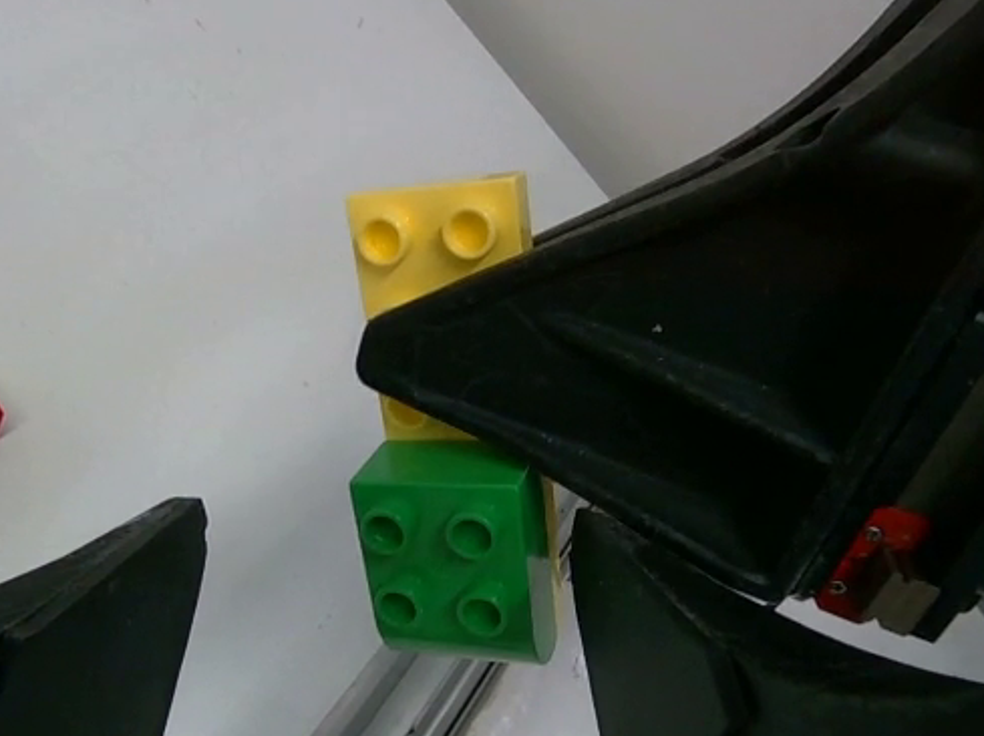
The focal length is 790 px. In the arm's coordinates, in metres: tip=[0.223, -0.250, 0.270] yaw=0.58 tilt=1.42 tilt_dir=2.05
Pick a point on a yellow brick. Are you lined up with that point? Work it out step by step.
Yellow brick: pixel (421, 238)
Where the gripper would land if it went straight down: (382, 524)
Offset right in the picture ~ -0.013 m, after correcting for the viewing angle (in raw pixels, the point is right of the landing spot)
Offset up in the picture ~ 0.039 m
Picture right, in the arm's axes = (cos(yaw), sin(yaw)) = (cos(0.58), sin(0.58)) = (0.836, 0.548)
Picture up, in the arm's axes = (-sin(yaw), cos(yaw)) = (-0.548, 0.836)
Move = offset right * picture right + offset up * picture up = -0.013 * (0.836, 0.548) + 0.039 * (-0.548, 0.836) = (-0.032, 0.025) m
Goal = tip + move = (0.223, -0.250) + (-0.032, 0.025) = (0.191, -0.225) m
Distance to move = sqrt((-0.032)**2 + 0.025**2) = 0.041 m
Lined up (within 0.02 m)? 0.041 >= 0.02, so no
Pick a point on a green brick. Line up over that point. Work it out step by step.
Green brick: pixel (447, 509)
Where the gripper would land if it went straight down: (382, 524)
Offset right in the picture ~ 0.003 m
Offset up in the picture ~ -0.003 m
Picture right, in the arm's axes = (cos(yaw), sin(yaw)) = (cos(0.58), sin(0.58)) = (0.836, 0.548)
Picture up, in the arm's axes = (-sin(yaw), cos(yaw)) = (-0.548, 0.836)
Move = offset right * picture right + offset up * picture up = 0.003 * (0.836, 0.548) + (-0.003) * (-0.548, 0.836) = (0.004, -0.001) m
Goal = tip + move = (0.223, -0.250) + (0.004, -0.001) = (0.227, -0.251) m
Distance to move = sqrt(0.004**2 + (-0.001)**2) = 0.004 m
Already lined up (within 0.02 m)? 0.004 < 0.02, so yes
